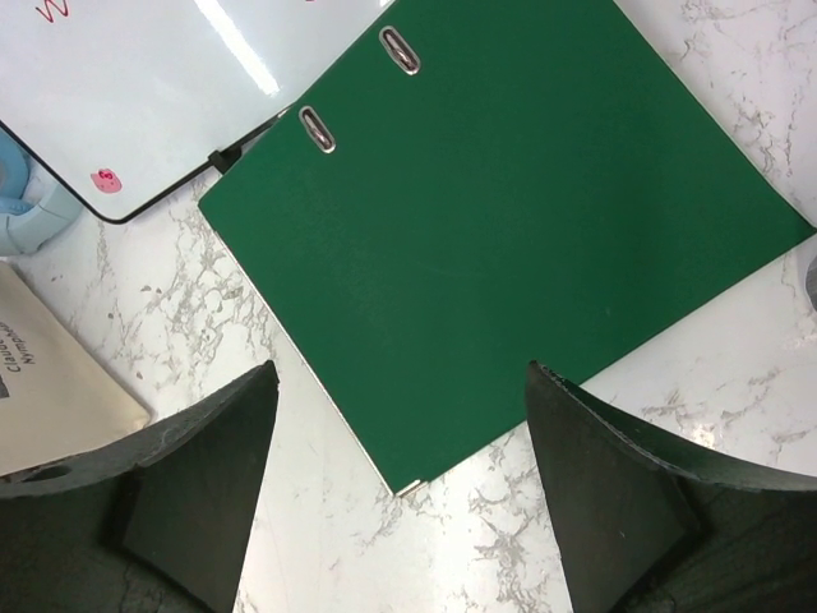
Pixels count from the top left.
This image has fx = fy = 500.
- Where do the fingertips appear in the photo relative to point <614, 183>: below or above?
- below
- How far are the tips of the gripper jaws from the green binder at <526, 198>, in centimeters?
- ~21.4 cm
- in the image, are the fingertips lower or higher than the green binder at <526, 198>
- lower
